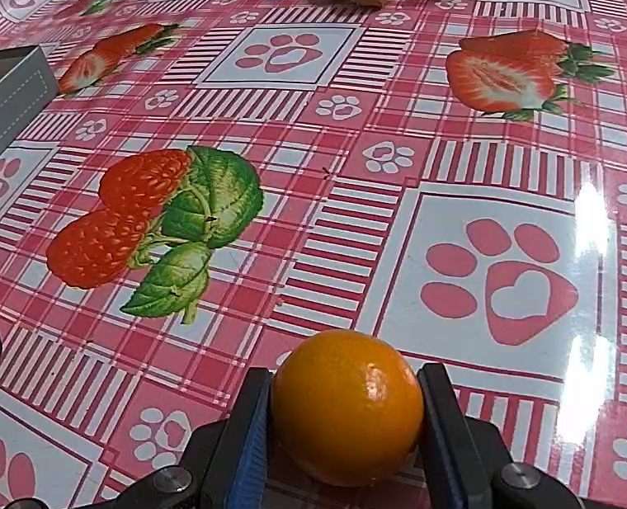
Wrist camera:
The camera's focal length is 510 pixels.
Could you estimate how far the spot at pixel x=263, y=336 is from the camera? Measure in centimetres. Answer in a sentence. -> The camera depth at the spot at pixel x=263, y=336 is 15 centimetres.
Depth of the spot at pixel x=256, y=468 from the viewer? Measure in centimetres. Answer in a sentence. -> The estimated depth of the spot at pixel x=256, y=468 from the camera is 9 centimetres.
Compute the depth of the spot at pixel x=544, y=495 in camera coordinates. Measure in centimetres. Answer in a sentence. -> Measured from the camera, the spot at pixel x=544, y=495 is 7 centimetres away.
